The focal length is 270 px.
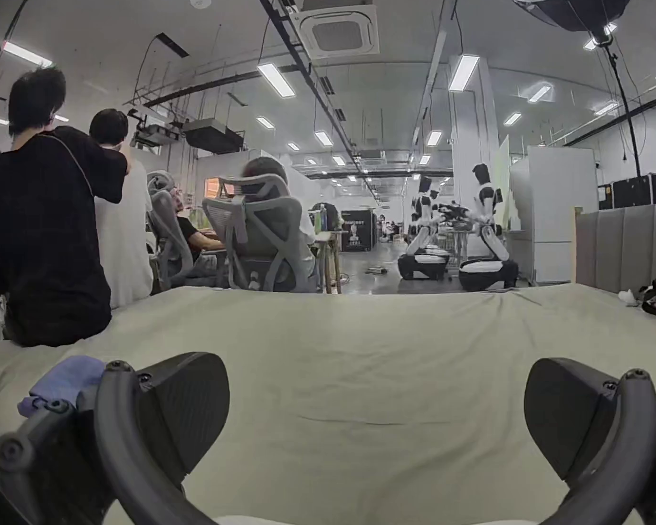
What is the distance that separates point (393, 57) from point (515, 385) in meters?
6.86

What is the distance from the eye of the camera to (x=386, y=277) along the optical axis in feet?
13.52

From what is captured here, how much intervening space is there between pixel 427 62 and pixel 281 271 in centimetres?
643.2

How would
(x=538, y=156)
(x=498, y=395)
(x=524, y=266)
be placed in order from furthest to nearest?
(x=524, y=266) → (x=538, y=156) → (x=498, y=395)

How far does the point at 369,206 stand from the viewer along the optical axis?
759.8 cm

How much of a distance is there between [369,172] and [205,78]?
5354 millimetres

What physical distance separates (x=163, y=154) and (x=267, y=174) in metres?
7.48

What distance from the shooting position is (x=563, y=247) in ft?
7.93

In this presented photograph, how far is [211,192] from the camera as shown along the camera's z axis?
6.98 m

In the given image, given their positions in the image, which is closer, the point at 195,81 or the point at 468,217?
the point at 468,217

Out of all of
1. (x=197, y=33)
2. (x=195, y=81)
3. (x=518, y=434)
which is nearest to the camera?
(x=518, y=434)

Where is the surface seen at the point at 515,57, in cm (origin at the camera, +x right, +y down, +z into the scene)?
(425.2, -481.4, 399.4)

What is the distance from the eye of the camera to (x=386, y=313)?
87.7 centimetres

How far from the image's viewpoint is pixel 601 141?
404.7cm

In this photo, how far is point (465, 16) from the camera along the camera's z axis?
10.582 ft

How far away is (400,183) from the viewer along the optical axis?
7.40 metres

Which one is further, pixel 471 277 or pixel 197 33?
pixel 197 33

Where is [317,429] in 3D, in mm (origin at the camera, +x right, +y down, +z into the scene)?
(-25, 241, 348)

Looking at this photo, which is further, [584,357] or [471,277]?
[471,277]

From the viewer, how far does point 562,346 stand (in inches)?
17.52

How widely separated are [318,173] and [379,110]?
2.62 m

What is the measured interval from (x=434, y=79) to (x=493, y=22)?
6.627ft

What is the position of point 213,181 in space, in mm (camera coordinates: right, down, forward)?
(-3227, -2119, 6944)
